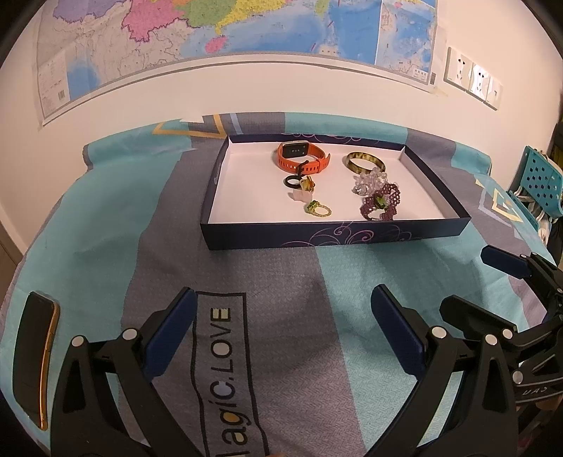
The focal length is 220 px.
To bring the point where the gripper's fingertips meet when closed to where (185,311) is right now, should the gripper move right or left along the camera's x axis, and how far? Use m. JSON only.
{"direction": "left", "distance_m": 0.048}

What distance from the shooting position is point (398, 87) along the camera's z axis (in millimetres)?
311

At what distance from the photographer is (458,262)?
0.181m

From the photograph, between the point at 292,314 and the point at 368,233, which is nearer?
the point at 292,314

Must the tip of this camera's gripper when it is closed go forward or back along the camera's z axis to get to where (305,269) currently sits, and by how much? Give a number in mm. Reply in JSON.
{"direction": "forward", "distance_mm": 45}

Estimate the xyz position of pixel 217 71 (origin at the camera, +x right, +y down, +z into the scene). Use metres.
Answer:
(-0.110, -0.260, 0.280)

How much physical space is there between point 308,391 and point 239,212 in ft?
0.568

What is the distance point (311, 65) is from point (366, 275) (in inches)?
13.21

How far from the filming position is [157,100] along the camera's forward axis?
0.295m

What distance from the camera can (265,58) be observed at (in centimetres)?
27.5

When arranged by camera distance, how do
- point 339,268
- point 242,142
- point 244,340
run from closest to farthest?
point 244,340 < point 339,268 < point 242,142

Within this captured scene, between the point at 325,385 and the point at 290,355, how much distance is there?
32mm

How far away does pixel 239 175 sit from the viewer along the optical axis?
10.39 inches

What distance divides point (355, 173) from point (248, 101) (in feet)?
0.722

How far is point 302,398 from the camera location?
0.338 feet

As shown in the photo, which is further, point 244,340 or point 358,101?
point 358,101

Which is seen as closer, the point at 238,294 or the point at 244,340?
the point at 244,340

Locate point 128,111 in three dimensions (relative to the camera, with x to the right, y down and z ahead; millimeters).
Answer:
(-299, -223, 294)

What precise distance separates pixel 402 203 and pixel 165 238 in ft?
0.903

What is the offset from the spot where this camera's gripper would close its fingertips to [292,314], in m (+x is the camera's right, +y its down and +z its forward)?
(0.007, 0.029, 0.016)

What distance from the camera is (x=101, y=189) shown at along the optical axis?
9.65 inches

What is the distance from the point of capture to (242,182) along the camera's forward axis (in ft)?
0.828

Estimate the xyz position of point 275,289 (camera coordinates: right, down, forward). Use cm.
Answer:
(-0.6, 4.8, 16.1)

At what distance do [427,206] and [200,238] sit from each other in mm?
280

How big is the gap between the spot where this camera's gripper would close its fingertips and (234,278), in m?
0.052

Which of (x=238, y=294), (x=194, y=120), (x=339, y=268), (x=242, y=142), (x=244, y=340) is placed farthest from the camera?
(x=194, y=120)

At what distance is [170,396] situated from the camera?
93 millimetres
